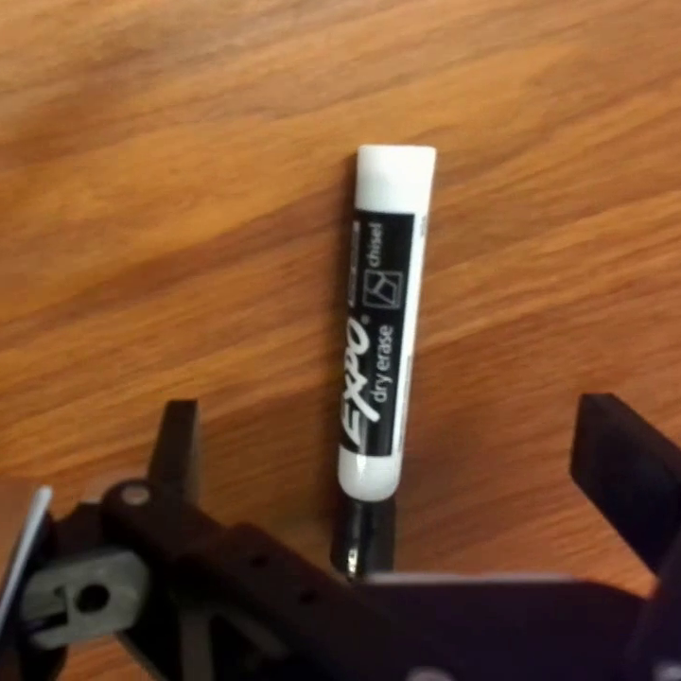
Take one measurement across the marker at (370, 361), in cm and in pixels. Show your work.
True size ≈ 1.7 cm
Opposite edges: (343, 359), (411, 364)
Apparent size = √((411 − 343)² + (364 − 359)²) = 68 px
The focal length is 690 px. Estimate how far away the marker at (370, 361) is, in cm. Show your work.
Distance from the camera = focal length × true size ÷ apparent size = 690 × 1.7 ÷ 68 = 17.2 cm
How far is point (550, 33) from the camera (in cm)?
17.1
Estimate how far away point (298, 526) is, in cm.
20.4
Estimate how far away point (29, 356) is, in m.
0.182
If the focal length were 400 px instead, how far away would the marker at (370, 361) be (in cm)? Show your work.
Distance from the camera = focal length × true size ÷ apparent size = 400 × 1.7 ÷ 68 = 10.0 cm
